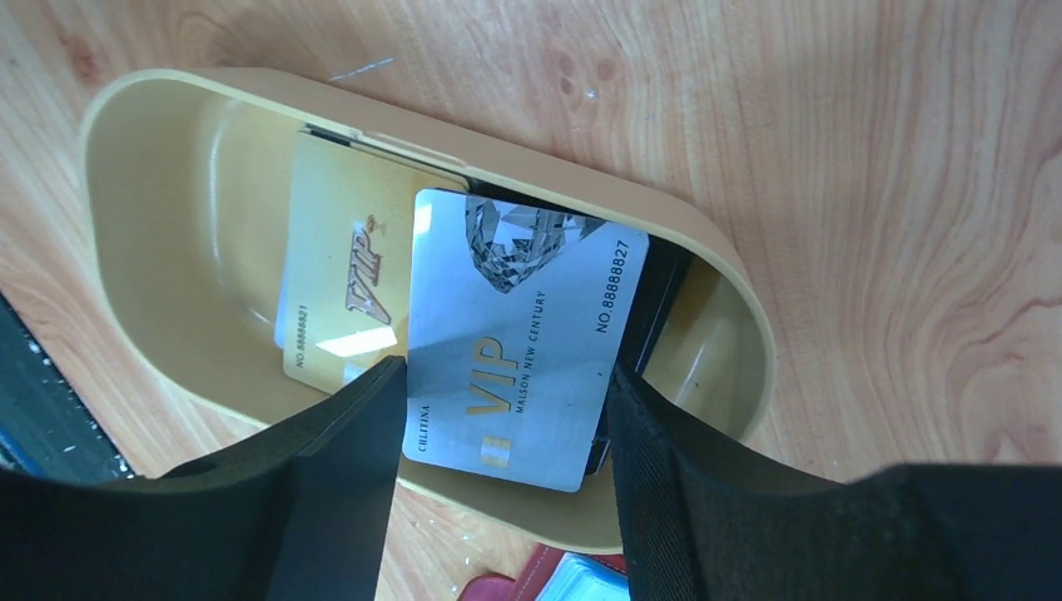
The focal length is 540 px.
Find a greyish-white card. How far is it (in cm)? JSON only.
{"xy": [525, 272], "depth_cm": 12.8}
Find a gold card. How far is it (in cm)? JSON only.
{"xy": [345, 294], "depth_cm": 16.6}
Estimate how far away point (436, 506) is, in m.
0.23
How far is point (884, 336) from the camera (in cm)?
15.4
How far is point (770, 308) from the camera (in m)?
0.16
